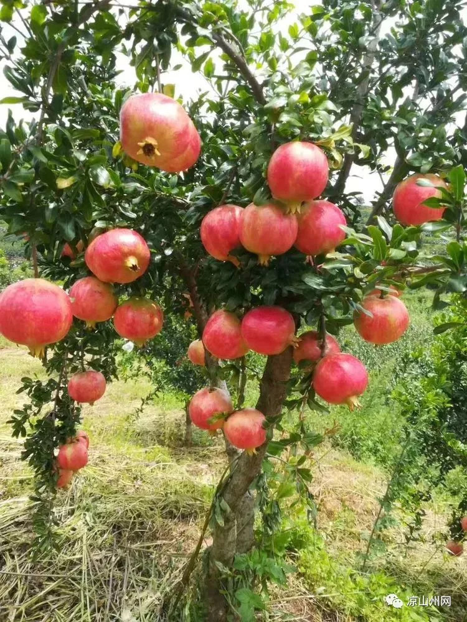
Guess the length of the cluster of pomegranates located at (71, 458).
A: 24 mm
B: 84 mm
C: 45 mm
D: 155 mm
D: 155 mm
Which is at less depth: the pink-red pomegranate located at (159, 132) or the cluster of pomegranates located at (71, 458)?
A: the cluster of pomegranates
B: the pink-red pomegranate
B: the pink-red pomegranate
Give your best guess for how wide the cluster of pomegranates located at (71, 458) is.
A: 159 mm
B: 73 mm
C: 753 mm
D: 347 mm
B: 73 mm
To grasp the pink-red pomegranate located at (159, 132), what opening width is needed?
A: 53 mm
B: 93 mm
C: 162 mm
B: 93 mm
